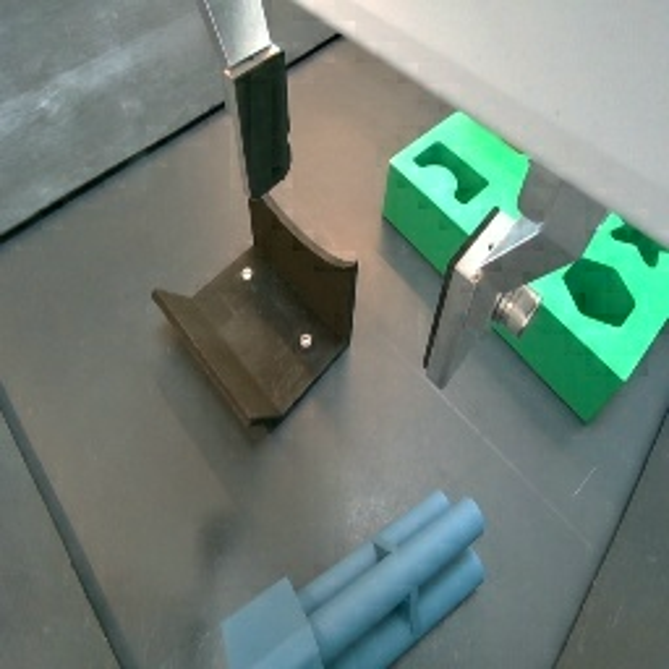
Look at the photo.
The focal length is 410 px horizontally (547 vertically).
**Question:** Which one is farther, camera-wise: pixel x=361, y=456 or pixel x=356, y=197?
**Answer:** It's pixel x=356, y=197.

**Question:** distance between pixel x=594, y=419 and the fixture located at x=257, y=327?
**Answer:** Roughly 0.274 m in a straight line.

